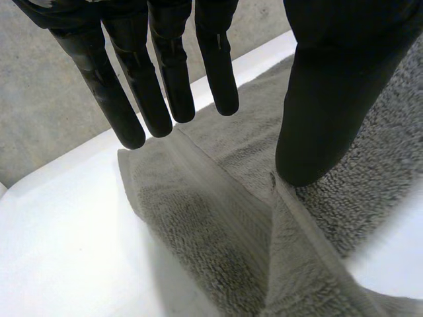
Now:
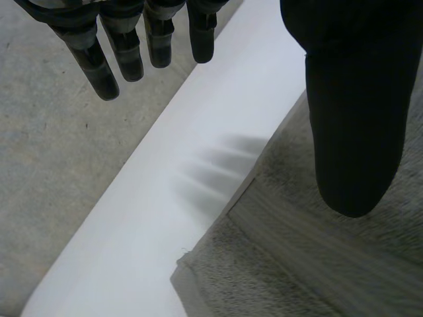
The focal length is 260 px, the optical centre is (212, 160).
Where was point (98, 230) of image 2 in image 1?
[92, 149]
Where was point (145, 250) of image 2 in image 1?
[118, 164]
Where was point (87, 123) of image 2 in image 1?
[119, 74]
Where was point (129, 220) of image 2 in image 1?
[117, 148]
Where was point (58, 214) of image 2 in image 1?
[68, 129]
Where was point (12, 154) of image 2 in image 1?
[58, 71]
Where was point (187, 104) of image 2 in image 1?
[195, 91]
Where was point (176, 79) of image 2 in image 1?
[199, 71]
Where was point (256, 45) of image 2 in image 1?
[258, 70]
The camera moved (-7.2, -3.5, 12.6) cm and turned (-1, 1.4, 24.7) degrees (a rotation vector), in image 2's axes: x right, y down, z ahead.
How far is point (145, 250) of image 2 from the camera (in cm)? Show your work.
Match in image 1: (118, 164)
Lens distortion: small
Without the rotation = (118, 164) rotated by (1, -1.4, -24.7) degrees = (121, 200)
Parallax in y = 200 − 250 = -50 px
Pixels from centre = 200 − 160 = 40 px
Depth = (focal length × move down − pixels from centre × move ahead) ÷ parallax = (260 × (-3.5) − 40 × 12.6) ÷ (-50) = (-910 − 504) ÷ (-50) = -1414 ÷ (-50) = 28.3 cm
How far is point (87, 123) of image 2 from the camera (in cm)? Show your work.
Match in image 1: (119, 74)
Lens distortion: small
Without the rotation = (119, 74) rotated by (1, -1.4, -24.7) degrees = (83, 117)
Parallax in y = 117 − 123 = -6 px, too small to triangulate
Depth ≈ 48.4 cm
